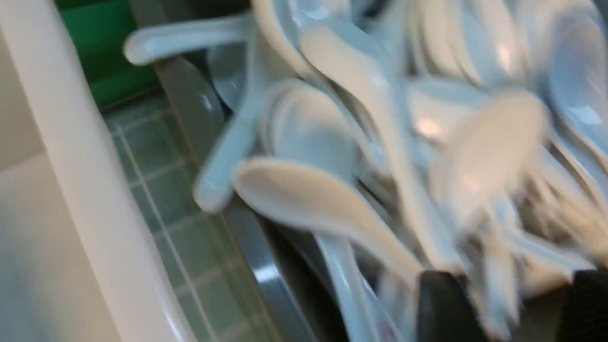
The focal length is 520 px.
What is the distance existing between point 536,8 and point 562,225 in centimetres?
10.2

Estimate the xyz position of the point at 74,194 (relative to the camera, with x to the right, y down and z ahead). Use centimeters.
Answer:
(-7.8, 0.8, 17.9)

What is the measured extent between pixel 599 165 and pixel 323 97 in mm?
136

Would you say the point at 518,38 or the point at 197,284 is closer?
the point at 518,38

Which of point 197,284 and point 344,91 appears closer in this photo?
point 344,91

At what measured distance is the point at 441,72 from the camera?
0.758 feet

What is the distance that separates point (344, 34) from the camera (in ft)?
0.780

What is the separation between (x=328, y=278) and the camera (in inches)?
9.82

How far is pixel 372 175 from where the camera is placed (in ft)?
0.790

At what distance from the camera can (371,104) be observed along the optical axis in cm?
23.5

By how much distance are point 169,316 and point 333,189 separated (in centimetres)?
9.0

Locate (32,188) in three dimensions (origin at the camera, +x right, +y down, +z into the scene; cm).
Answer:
(-16.8, 1.1, 32.6)

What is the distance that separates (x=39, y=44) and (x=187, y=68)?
0.072m

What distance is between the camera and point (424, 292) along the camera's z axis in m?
0.109

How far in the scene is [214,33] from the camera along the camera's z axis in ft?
0.860

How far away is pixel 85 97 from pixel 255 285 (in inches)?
3.95

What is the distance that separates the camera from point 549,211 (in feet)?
0.832

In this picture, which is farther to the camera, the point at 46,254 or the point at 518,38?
the point at 46,254

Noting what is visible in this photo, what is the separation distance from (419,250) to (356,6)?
0.419 ft

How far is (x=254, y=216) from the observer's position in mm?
231

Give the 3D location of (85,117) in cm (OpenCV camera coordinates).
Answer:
(-7.8, -1.9, 18.7)
